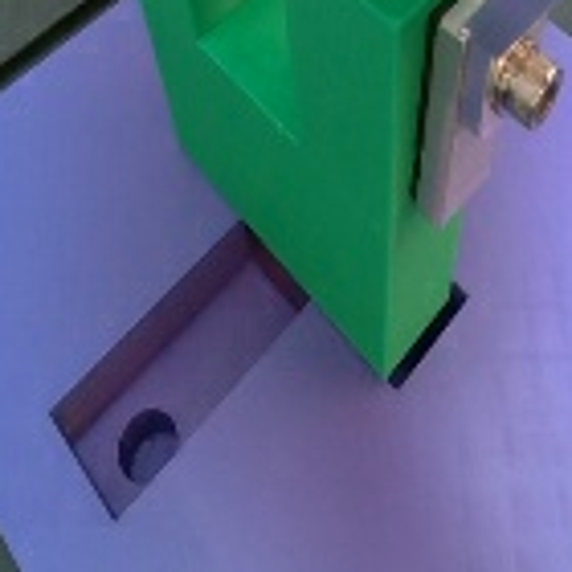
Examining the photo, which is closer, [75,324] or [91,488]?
[91,488]

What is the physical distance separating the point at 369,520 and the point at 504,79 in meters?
0.101

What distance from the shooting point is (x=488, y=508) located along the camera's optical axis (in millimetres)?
171

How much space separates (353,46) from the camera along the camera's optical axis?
11.6 cm

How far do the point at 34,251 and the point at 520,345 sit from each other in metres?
0.157

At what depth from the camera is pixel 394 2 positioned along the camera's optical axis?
106 millimetres

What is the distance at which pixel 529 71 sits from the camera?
104 millimetres

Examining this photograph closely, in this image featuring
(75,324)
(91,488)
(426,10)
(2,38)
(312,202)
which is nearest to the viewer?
(426,10)

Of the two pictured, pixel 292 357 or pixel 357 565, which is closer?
pixel 357 565

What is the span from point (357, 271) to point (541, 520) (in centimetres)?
7.2

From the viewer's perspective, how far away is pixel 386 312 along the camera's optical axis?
16.1 cm

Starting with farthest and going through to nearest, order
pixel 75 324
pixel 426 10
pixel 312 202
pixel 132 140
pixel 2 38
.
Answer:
pixel 2 38 → pixel 132 140 → pixel 75 324 → pixel 312 202 → pixel 426 10

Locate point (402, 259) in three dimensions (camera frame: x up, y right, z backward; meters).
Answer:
(0.005, 0.028, -0.151)

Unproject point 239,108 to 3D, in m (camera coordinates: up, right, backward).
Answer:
(0.036, -0.012, -0.172)

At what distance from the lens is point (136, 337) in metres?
0.207

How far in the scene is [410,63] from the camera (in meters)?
0.111

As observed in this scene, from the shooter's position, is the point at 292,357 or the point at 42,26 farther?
the point at 42,26

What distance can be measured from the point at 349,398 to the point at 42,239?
0.110 meters

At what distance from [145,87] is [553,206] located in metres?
0.151

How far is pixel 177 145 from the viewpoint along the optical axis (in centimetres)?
23.1

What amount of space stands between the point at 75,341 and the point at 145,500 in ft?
0.151

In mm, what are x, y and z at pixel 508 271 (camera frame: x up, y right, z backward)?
(3, 72, -200)

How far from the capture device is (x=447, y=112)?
115mm
